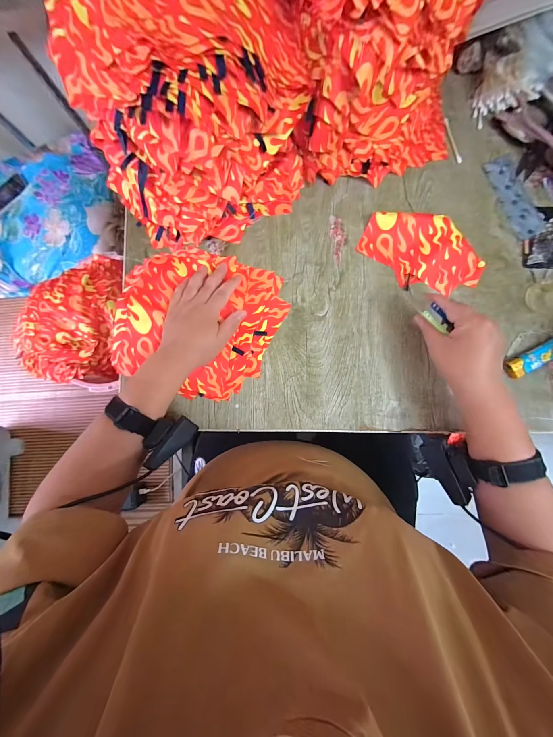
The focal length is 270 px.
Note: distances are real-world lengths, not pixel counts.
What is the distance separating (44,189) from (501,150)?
100.3 cm

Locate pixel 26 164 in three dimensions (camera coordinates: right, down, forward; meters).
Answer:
(-0.707, -0.577, 0.751)

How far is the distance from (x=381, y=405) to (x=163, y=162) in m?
0.40

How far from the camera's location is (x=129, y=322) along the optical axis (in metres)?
0.37

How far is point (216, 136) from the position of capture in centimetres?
27.5

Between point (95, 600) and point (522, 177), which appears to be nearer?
point (95, 600)

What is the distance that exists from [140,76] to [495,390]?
45.7cm

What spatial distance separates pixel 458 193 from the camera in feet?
1.22

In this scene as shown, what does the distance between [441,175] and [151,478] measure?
0.88 meters

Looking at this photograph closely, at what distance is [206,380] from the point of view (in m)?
0.38

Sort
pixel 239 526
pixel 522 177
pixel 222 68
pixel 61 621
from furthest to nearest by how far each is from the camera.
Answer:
1. pixel 522 177
2. pixel 222 68
3. pixel 239 526
4. pixel 61 621

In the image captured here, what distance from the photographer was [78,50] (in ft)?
0.84

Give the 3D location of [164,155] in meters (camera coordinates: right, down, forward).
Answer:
(-0.124, -0.237, 0.294)

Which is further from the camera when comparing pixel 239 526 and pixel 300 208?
pixel 300 208

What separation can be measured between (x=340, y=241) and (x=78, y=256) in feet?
2.37

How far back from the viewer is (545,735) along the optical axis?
0.14 metres

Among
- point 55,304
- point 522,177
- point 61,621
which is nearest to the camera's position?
point 61,621

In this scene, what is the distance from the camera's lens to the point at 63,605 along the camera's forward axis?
0.555ft

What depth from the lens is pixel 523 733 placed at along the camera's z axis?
14.0 centimetres

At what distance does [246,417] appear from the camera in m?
0.38

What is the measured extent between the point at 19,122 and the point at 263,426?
101.9 cm

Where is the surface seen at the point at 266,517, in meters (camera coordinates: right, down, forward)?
(-0.009, 0.134, 0.238)

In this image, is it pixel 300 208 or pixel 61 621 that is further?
pixel 300 208
